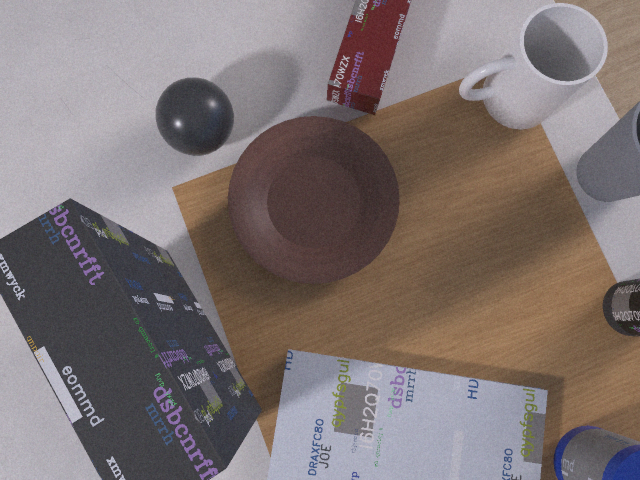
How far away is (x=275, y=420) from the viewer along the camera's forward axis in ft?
1.542

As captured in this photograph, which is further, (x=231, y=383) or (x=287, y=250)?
(x=287, y=250)

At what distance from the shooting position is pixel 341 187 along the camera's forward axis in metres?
0.499

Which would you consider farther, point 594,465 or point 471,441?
point 471,441

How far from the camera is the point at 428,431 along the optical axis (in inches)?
17.94

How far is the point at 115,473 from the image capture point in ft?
0.888

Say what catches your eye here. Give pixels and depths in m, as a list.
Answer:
- box (125,347): 0.280 m
- ball (194,116): 0.446 m

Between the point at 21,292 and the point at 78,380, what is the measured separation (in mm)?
55

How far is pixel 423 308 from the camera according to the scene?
0.487 meters

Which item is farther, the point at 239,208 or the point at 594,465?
the point at 239,208

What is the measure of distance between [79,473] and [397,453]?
0.875ft

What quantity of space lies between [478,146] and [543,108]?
6.7 cm

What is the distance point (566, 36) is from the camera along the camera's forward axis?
0.464 meters

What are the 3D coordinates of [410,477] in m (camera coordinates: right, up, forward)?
(0.074, -0.195, 0.450)

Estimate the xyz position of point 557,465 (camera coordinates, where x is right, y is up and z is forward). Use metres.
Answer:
(0.199, -0.189, 0.460)

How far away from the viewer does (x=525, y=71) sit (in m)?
0.431

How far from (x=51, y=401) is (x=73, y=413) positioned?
228 millimetres

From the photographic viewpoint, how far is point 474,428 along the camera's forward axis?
1.498 ft
